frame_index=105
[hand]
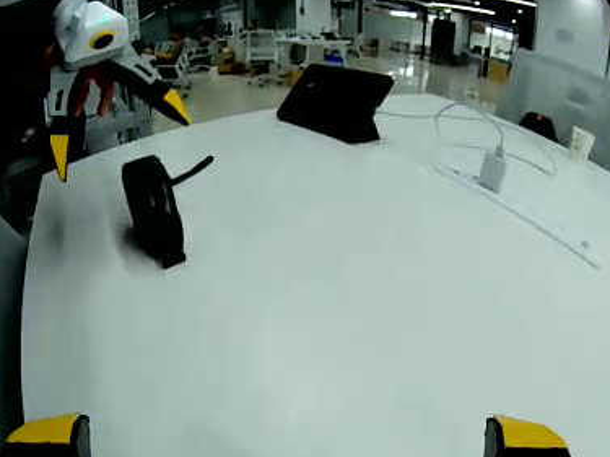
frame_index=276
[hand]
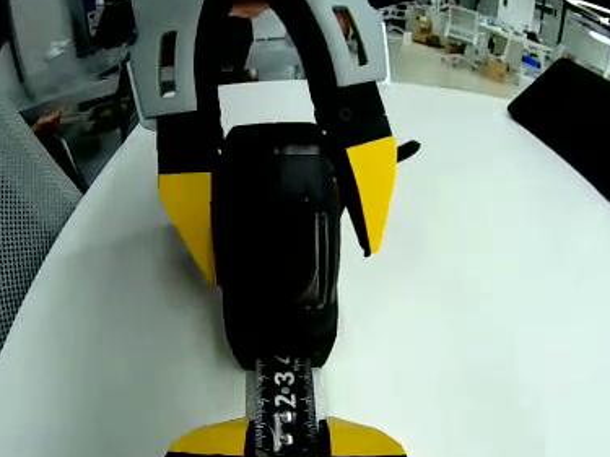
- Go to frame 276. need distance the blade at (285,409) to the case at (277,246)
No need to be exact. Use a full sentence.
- Between the blade at (285,409) and the case at (277,246), the distance is 6 cm.
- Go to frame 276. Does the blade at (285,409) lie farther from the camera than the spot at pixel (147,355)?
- no
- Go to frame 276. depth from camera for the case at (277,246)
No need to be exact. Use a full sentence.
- The case at (277,246) lies at roughly 11 cm from the camera.
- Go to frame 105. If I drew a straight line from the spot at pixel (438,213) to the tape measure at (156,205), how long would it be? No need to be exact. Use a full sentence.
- The spot at pixel (438,213) and the tape measure at (156,205) sit about 32 cm from each other.
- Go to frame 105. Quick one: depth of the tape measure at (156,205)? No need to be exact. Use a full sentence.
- The depth of the tape measure at (156,205) is 31 cm.
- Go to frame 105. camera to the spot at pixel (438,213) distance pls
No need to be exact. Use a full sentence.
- The camera is separated from the spot at pixel (438,213) by 40 cm.
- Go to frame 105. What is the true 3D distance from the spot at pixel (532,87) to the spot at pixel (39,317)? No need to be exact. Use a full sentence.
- From the spot at pixel (532,87) to the spot at pixel (39,317) it is 136 cm.
